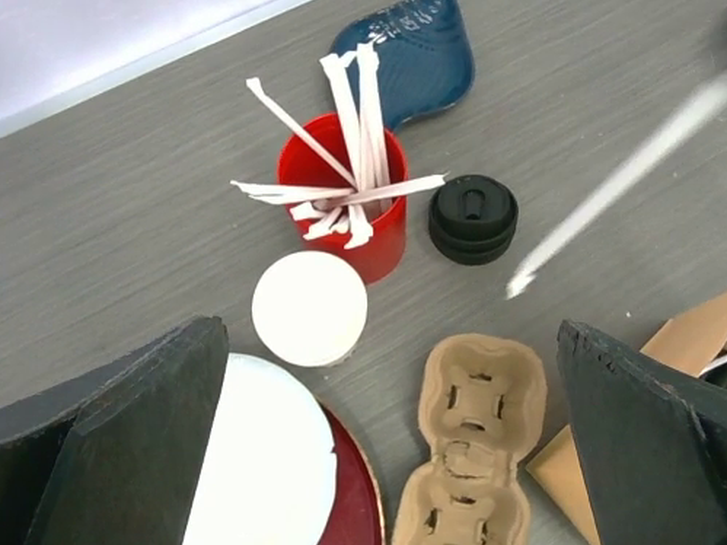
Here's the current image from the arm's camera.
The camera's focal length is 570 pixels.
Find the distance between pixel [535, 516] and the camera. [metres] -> approx. 0.509 metres
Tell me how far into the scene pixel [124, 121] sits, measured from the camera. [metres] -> approx. 0.661 metres
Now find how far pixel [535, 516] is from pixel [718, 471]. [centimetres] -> approx. 48.8 centimetres
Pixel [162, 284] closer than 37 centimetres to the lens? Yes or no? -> no
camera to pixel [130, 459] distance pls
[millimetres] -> approx. 100 millimetres
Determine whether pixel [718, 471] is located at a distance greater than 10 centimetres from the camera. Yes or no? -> no
